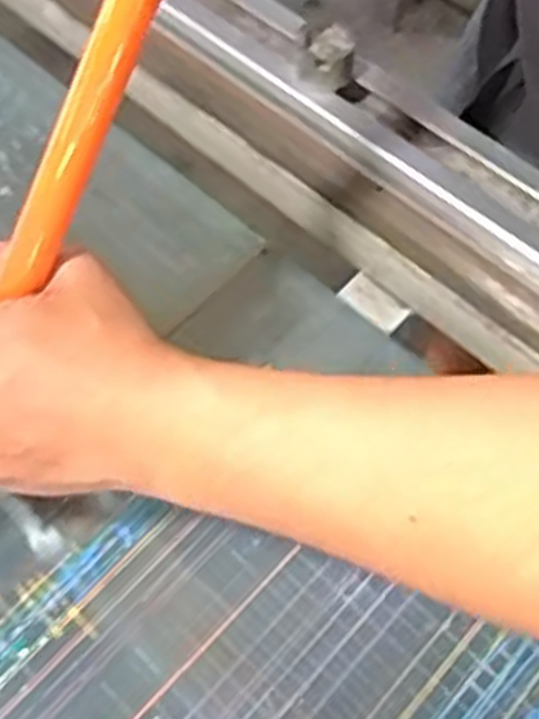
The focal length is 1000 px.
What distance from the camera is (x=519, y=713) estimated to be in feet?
1.48

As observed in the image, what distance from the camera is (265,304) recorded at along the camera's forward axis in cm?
55.2

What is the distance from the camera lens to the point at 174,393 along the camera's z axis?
1.254 ft

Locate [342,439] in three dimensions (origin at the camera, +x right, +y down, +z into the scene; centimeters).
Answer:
(2.4, 2.6, 33.8)

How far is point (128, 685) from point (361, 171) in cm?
30.1

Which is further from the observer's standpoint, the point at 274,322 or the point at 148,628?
the point at 274,322

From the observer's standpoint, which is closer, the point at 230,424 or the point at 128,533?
the point at 230,424

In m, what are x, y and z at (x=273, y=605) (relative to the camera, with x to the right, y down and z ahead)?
(0.001, 0.110, 0.470)

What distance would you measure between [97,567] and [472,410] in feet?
0.74

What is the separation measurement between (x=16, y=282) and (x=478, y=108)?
298mm

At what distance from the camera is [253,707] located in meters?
0.45

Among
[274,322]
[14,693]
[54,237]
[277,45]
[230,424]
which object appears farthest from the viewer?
[277,45]

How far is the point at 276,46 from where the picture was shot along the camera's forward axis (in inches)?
24.87

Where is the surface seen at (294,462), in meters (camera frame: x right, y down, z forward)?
(0.008, 0.034, 0.342)

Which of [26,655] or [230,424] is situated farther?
[26,655]

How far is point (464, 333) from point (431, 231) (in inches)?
2.36

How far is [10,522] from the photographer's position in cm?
49.1

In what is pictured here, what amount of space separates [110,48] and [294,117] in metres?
0.22

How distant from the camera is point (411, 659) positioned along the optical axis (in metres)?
0.46

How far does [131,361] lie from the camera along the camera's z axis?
39.4 centimetres

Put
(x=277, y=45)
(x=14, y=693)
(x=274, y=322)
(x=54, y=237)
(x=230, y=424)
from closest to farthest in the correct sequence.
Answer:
(x=230, y=424), (x=54, y=237), (x=14, y=693), (x=274, y=322), (x=277, y=45)

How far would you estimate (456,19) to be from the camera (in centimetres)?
174.4

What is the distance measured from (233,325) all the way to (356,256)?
95 mm
